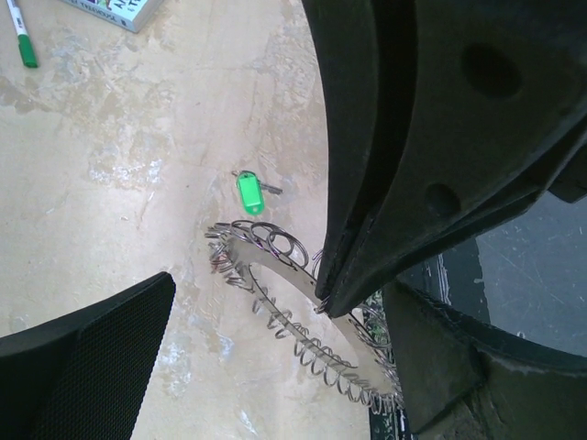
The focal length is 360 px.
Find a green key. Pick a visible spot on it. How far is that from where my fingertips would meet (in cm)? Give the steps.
Where the fingertips would meet: at (278, 283), depth: about 14.8 cm
Green key: at (248, 182), depth: about 39.8 cm
Forward = object depth - fingertip depth = 39.8 - 14.8 = 25.0 cm
Right of the fingertips: about -4.7 cm
Down from the fingertips: about -7.0 cm
Straight-line distance = sqrt(forward^2 + right^2 + down^2) = sqrt(25.0^2 + (-4.7)^2 + (-7.0)^2) = 26.4 cm
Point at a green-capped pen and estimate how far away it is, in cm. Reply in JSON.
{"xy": [25, 46], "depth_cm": 40.4}
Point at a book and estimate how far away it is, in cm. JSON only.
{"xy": [129, 14], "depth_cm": 42.7}
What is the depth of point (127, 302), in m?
0.106
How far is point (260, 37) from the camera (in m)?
0.469
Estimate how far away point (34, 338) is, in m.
0.078
